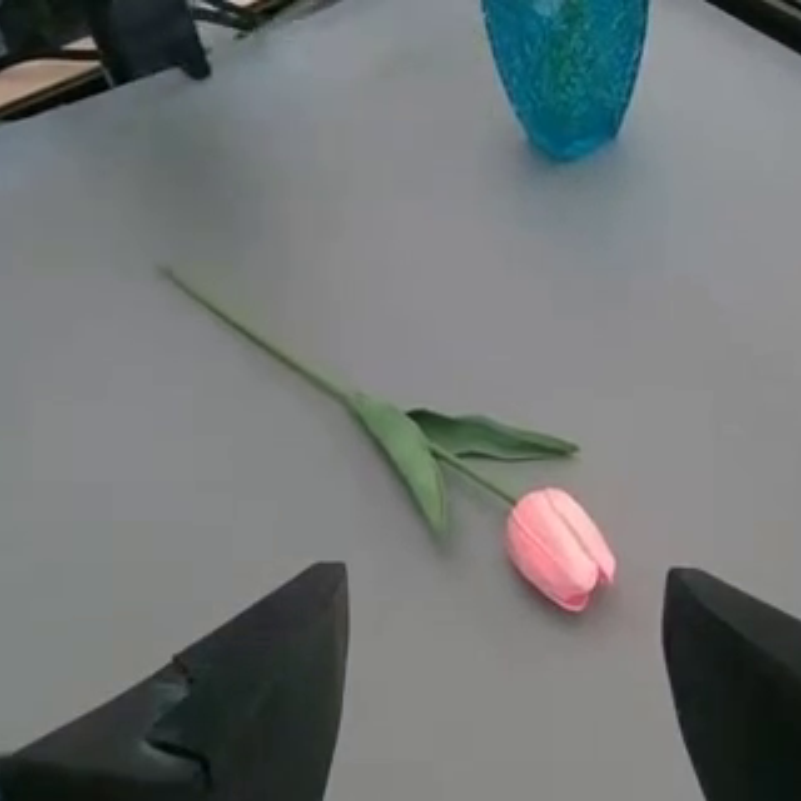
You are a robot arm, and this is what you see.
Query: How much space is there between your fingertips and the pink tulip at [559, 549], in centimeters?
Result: 19.1
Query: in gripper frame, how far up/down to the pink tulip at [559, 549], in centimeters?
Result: down: 8.0
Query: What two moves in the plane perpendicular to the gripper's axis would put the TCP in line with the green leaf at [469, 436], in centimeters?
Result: right: 0.4, down: 6.3
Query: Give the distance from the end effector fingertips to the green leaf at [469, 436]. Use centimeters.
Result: 25.4
